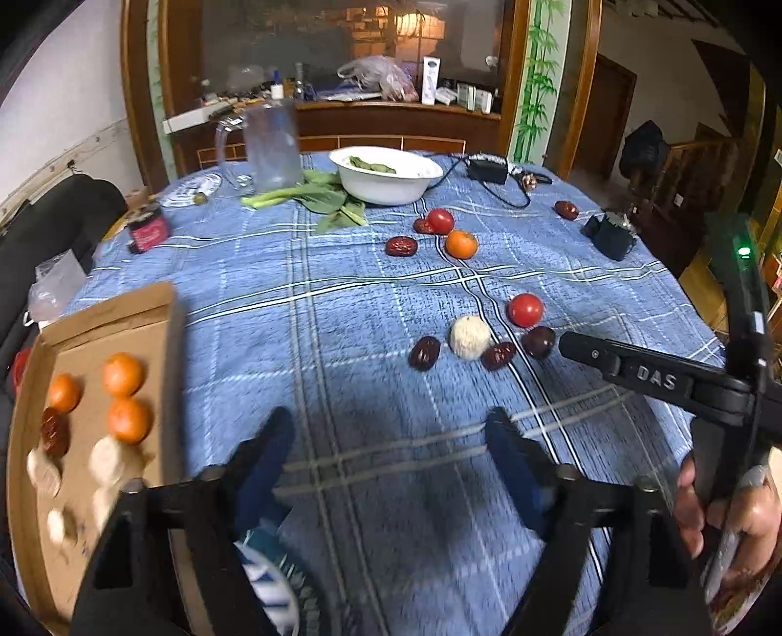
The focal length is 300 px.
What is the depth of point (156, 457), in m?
0.14
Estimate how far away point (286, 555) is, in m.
0.12
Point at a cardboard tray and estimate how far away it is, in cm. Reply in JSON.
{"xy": [142, 323], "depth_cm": 21.4}
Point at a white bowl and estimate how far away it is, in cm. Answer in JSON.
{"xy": [381, 188], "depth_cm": 33.5}
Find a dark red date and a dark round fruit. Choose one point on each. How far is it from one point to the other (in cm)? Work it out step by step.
Dark red date: at (400, 246), depth ~ 29.1 cm
Dark round fruit: at (538, 341), depth ~ 21.5 cm
Difference in the image plane ~ 14.0 cm
Depth difference = 29.1 - 21.5 = 7.6 cm
Straight-line distance = sqrt(difference in the image plane**2 + depth difference**2) = sqrt(14.0**2 + 7.6**2) = 15.9 cm
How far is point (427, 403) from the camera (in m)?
0.19
